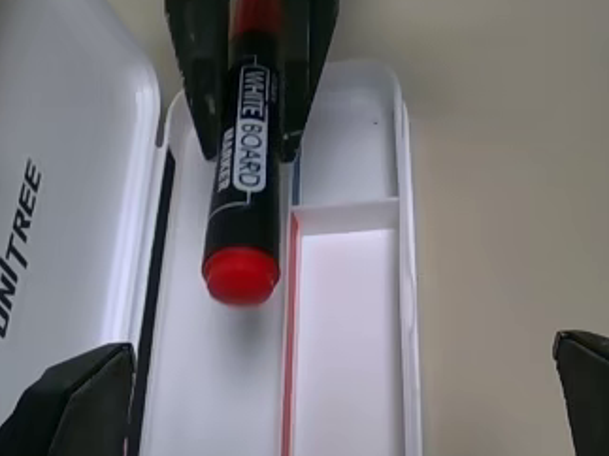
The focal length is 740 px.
The distance between the camera and the red cap at pixel (240, 272) comes out to 0.184 m.
The width of the red cap at pixel (240, 272) is 0.018 m.
